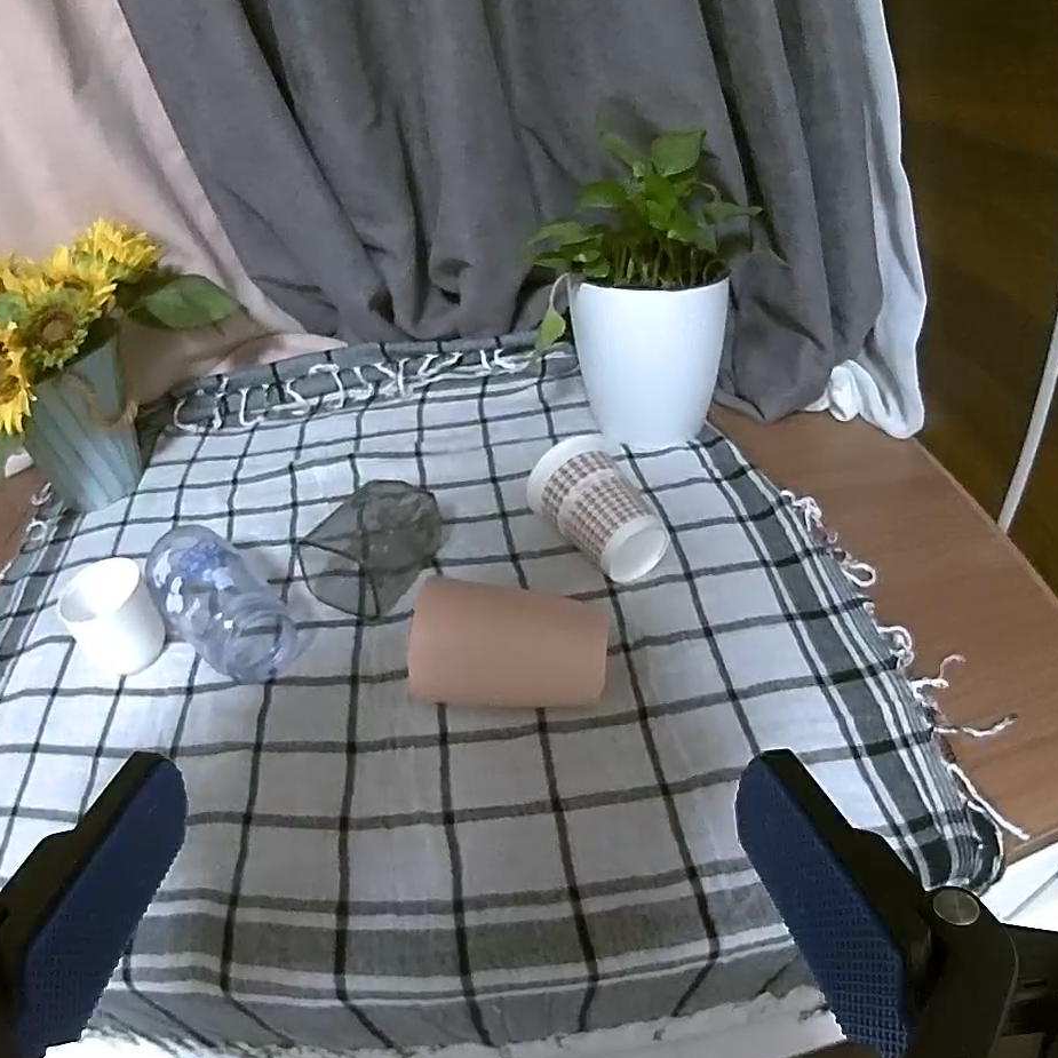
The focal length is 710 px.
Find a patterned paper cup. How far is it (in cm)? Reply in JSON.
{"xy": [599, 506], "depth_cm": 47.1}
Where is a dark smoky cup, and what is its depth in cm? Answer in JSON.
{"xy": [373, 546], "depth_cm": 55.1}
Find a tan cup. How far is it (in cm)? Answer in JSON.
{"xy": [508, 643], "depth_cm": 38.1}
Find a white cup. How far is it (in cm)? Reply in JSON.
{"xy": [113, 617], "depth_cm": 43.9}
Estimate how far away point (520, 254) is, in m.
0.655
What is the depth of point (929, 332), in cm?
52.5
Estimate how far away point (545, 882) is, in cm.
32.6
